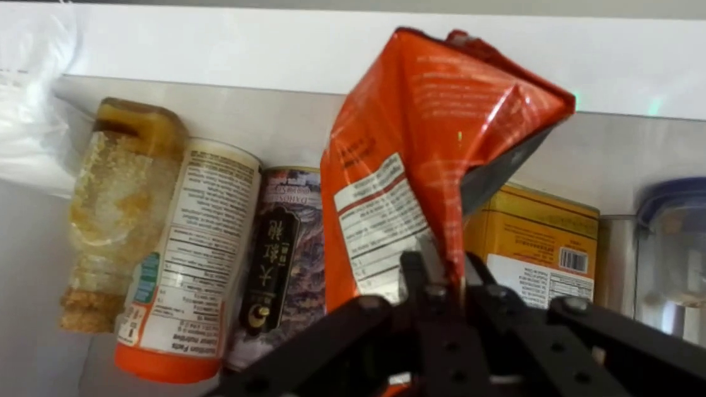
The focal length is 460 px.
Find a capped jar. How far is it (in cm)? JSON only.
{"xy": [192, 252], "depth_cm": 27.7}
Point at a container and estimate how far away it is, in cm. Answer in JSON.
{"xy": [700, 245], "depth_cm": 23.0}
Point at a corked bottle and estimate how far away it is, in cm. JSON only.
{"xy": [119, 207], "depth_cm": 24.2}
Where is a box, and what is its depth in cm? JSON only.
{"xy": [539, 245], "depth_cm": 25.5}
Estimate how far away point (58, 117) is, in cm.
23.7
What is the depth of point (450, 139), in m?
0.14
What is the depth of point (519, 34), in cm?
18.5
